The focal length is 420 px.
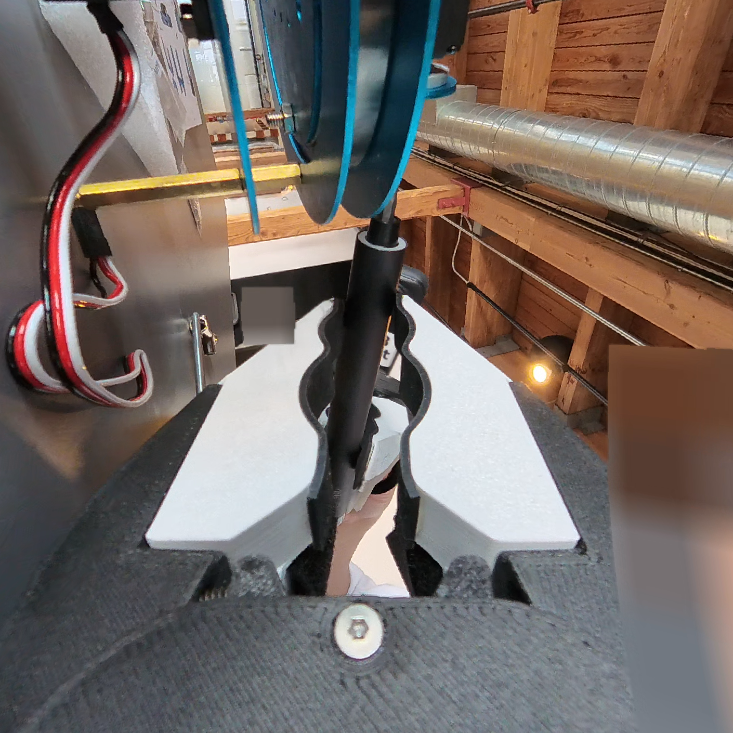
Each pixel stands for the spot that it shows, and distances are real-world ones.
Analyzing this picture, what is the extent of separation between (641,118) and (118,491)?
260.6cm

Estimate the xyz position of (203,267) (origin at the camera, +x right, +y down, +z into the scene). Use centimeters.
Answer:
(-15.3, -9.4, 38.7)

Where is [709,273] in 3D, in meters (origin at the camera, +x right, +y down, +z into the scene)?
(1.384, -0.387, 1.652)

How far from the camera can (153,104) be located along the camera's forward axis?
8.60 inches

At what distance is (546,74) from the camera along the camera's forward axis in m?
2.736

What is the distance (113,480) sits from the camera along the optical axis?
77 mm

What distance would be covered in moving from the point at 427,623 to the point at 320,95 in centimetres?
8.6

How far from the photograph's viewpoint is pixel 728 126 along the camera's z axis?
6.016 feet

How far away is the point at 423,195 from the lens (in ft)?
10.101

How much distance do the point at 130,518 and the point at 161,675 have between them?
0.028m

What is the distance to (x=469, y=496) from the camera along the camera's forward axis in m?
0.073

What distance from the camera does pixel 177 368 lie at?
0.710 feet

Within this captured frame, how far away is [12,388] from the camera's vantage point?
8.2 cm

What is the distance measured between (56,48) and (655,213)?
1.978 metres

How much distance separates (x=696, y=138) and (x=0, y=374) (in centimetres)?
209.7

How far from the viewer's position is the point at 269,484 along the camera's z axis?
0.247 ft

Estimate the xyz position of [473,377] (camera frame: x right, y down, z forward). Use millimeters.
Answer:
(25, 2, 98)
